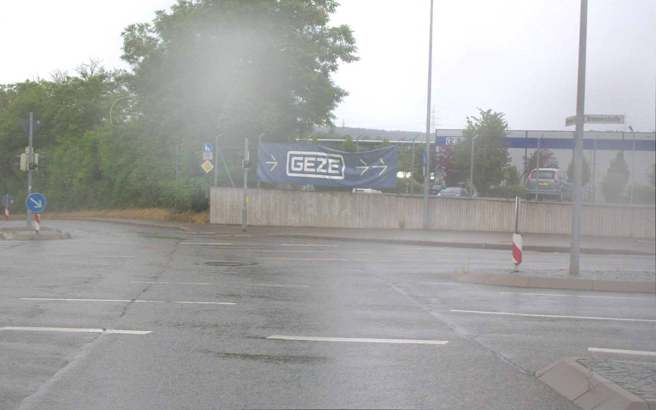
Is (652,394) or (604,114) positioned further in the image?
(604,114)

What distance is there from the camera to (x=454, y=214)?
39.1 meters

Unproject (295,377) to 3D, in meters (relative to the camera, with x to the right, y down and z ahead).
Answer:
(-0.24, 1.41, 9.44)

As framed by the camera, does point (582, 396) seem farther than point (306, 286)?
No

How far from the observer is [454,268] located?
22.7 meters

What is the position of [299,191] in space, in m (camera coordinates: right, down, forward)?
(-0.98, -0.34, 44.08)

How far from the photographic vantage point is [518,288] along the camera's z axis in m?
19.8

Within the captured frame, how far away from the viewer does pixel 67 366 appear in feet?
32.6

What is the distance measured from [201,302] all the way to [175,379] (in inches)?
247

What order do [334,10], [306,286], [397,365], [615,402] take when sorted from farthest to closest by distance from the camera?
1. [334,10]
2. [306,286]
3. [397,365]
4. [615,402]

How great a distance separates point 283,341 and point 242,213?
3488cm

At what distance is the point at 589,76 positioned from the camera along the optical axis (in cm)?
1974

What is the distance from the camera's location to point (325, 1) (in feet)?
166

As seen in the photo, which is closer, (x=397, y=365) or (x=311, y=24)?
(x=397, y=365)

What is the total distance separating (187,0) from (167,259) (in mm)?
34332

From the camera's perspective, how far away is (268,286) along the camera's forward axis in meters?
18.3

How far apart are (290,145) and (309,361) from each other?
3424 cm

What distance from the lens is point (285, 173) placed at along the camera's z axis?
4472 centimetres

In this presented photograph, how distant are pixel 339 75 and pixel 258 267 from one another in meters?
30.7

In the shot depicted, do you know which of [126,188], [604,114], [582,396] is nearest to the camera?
[582,396]

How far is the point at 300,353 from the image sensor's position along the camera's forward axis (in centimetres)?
1080

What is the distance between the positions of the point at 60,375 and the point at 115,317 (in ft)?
13.2

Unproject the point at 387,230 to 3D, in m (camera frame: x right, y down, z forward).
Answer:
(2.06, 0.98, 38.85)
